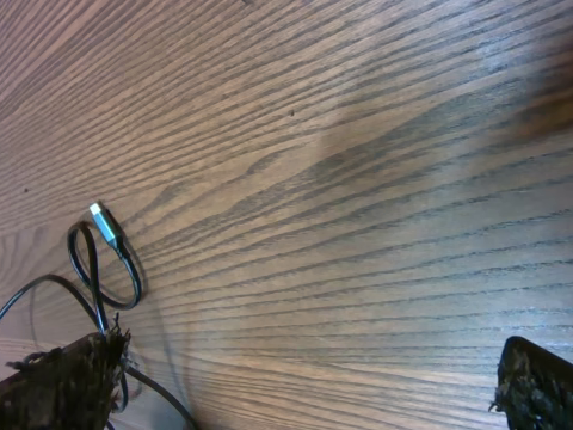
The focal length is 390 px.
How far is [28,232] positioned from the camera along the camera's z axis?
1.158 ft

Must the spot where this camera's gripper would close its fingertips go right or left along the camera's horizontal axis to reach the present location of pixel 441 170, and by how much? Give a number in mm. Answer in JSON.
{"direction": "right", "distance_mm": 51}

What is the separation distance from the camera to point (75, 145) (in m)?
0.259

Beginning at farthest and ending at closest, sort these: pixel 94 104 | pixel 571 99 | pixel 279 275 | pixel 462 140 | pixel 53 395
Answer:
1. pixel 94 104
2. pixel 279 275
3. pixel 462 140
4. pixel 571 99
5. pixel 53 395

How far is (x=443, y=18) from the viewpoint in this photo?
12.1 centimetres

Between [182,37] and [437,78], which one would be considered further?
[182,37]

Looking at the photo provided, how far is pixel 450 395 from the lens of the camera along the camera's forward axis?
179mm

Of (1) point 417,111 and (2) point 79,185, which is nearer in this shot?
(1) point 417,111

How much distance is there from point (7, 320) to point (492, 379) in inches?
21.01

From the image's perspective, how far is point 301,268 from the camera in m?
0.197

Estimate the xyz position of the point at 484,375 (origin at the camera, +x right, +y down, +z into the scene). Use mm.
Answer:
(88, 71, 165)

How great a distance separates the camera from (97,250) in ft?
0.983

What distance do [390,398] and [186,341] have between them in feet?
0.499

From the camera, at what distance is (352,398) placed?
216 millimetres

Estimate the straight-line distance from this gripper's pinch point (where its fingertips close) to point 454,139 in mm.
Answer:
90

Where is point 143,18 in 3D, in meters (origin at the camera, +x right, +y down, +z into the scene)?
(-0.067, -0.093, 0.187)

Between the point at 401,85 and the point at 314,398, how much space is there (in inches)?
7.37

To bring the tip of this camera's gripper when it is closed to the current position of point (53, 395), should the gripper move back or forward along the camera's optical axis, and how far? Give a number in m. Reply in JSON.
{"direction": "back", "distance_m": 0.021}

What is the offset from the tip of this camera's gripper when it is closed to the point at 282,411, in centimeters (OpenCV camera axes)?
(-0.9, 9.6, 16.3)

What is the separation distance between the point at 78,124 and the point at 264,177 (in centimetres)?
14.0

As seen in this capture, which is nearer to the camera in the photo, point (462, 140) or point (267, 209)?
point (462, 140)

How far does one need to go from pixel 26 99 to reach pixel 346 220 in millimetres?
236

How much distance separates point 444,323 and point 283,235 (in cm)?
8.5

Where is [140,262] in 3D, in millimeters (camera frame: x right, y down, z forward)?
(-101, 33, 275)

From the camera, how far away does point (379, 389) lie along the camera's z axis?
203 mm

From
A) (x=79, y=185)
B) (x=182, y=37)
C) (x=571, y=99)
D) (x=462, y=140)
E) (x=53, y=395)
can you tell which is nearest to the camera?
(x=53, y=395)

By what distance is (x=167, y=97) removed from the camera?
0.654 ft
